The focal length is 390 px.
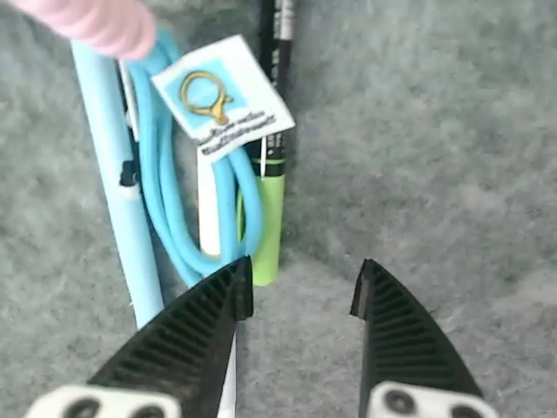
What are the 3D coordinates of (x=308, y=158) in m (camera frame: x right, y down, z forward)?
(0.007, -0.018, 0.134)

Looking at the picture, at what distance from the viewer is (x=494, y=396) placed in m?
0.17

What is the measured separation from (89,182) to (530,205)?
0.510 ft

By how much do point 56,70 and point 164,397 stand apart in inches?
4.10

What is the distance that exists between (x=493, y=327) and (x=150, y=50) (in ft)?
0.52

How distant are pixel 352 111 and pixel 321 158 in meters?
0.02

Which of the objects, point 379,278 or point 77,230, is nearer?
point 379,278

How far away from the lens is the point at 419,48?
12.4 centimetres

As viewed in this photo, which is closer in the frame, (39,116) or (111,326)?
(39,116)

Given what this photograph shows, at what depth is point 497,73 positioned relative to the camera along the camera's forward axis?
0.13 metres

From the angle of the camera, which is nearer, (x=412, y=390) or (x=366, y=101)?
(x=412, y=390)

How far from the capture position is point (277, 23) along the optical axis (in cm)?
11.5

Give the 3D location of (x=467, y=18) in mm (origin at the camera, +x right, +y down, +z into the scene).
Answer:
(56, -59, 121)

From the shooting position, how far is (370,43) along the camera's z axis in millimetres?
123

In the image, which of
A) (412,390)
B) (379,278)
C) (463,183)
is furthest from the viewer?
(463,183)

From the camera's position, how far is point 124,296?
151 millimetres

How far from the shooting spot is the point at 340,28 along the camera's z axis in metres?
0.12

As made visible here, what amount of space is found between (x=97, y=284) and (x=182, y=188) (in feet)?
0.17

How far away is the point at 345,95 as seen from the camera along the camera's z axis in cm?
12.8

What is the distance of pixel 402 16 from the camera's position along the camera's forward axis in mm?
121

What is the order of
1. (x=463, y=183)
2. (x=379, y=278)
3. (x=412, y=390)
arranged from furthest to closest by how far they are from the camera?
(x=463, y=183) > (x=379, y=278) > (x=412, y=390)

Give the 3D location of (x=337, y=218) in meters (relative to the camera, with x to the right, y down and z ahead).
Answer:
(0.018, 0.003, 0.141)

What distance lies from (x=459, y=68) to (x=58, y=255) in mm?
153
